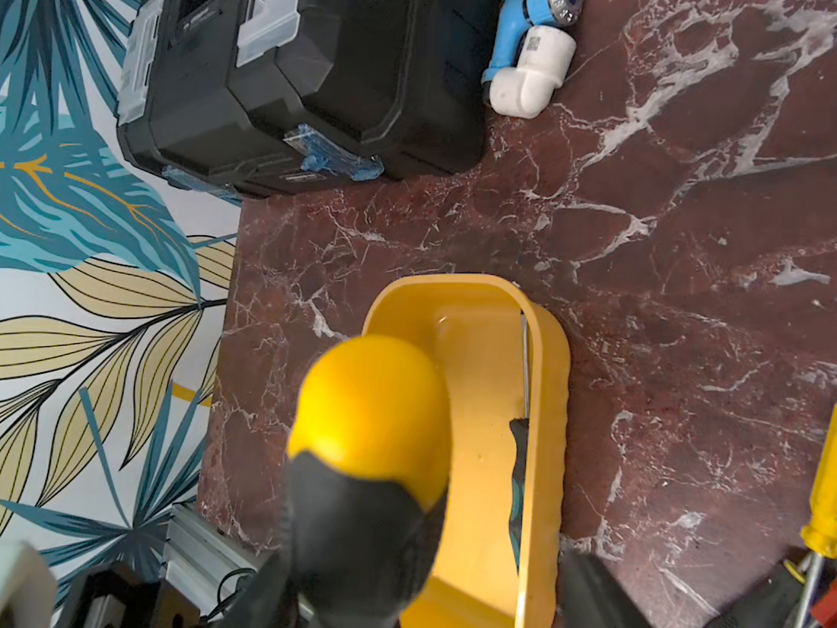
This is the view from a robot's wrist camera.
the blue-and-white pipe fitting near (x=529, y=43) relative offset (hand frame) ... Right: 71 mm, up: 69 mm, forward: 354 mm.
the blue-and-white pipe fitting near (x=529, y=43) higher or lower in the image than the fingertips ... Higher.
